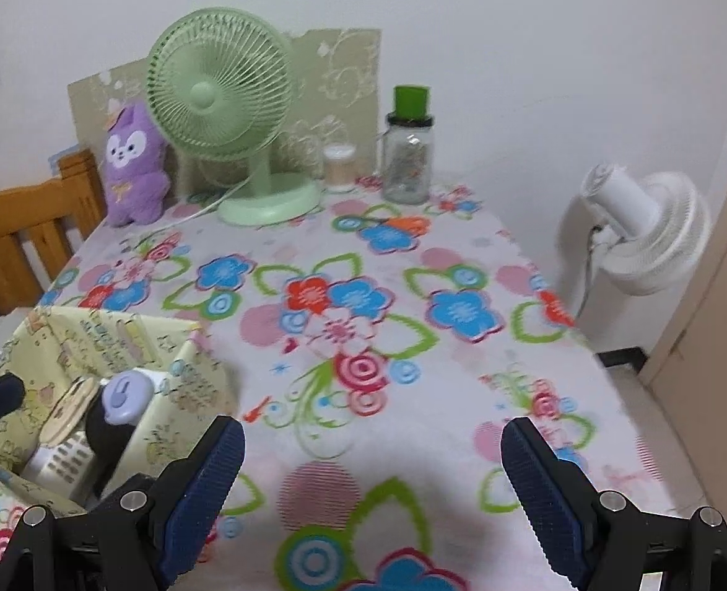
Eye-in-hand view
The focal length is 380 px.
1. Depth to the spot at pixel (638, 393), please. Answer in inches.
44.5
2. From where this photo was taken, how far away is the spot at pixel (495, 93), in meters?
0.622
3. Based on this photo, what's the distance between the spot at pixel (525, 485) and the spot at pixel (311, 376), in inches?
10.0
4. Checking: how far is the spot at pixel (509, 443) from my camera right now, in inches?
4.2
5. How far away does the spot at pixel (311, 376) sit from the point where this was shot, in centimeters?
32.8
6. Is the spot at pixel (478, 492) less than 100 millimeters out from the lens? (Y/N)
N
